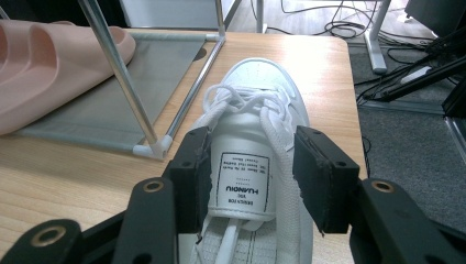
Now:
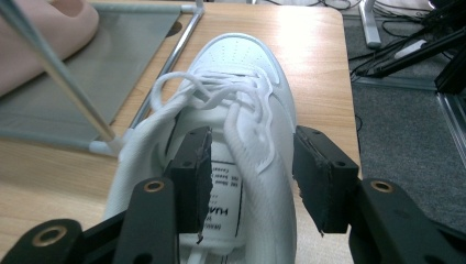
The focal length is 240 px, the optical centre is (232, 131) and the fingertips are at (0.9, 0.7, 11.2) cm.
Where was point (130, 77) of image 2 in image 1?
[164, 94]
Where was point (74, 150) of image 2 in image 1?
[119, 152]
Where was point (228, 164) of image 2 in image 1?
[256, 156]
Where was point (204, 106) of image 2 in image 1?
[239, 111]
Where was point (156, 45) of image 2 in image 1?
[185, 67]
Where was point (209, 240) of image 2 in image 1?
[243, 212]
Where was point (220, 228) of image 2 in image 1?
[252, 204]
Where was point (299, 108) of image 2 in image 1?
[311, 120]
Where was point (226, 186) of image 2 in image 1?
[256, 172]
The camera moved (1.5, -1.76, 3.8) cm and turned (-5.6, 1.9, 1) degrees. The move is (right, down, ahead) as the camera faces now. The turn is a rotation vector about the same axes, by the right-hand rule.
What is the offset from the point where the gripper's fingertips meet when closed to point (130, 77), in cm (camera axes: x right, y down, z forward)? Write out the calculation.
In image 1: (164, 94)
Lens distortion: small
Without the rotation = (164, 94) rotated by (5.6, -1.9, -1) degrees = (153, 70)
Disparity in x = 153 − 130 = 23 px
Pixels from centre = 153 − 232 = -79 px
Depth = (focal length × move right − pixels from centre × move ahead) ÷ disparity = (240 × 1.5 − (-79) × 3.8) ÷ 23 = (360 − (-300.2)) ÷ 23 = 660.2 ÷ 23 = 28.7 cm
Right of the camera = (x − centre x) × depth ÷ focal length = (130 − 232) × 28.7 ÷ 240 = -12.2 cm
Down from the camera = (y − centre y) × depth ÷ focal length = (77 − 131) × 28.7 ÷ 240 = -6.5 cm
From the fingertips = (right, down, depth) − fingertips = (-12.2, -6.5, 28.7) − (0.9, 0.7, 11.2) = (-13.1, -7.2, 17.5) cm
Would the fingertips close on that exact spot? no
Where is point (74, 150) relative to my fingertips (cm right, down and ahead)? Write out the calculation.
In image 1: (119, 152)
Lens distortion: small
Without the rotation = (119, 152) rotated by (5.6, -1.9, -1) degrees = (110, 131)
Disparity in x = 110 − 74 = 36 px
Pixels from centre = 110 − 232 = -122 px
Depth = (focal length × move right − pixels from centre × move ahead) ÷ disparity = (240 × 1.5 − (-122) × 3.8) ÷ 36 = (360 − (-463.6)) ÷ 36 = 823.6 ÷ 36 = 22.9 cm
Right of the camera = (x − centre x) × depth ÷ focal length = (74 − 232) × 22.9 ÷ 240 = -15.1 cm
Down from the camera = (y − centre y) × depth ÷ focal length = (150 − 131) × 22.9 ÷ 240 = 1.8 cm
From the fingertips = (right, down, depth) − fingertips = (-15.1, 1.8, 22.9) − (0.9, 0.7, 11.2) = (-16.0, 1.1, 11.7) cm
Would the fingertips close on that exact spot? no
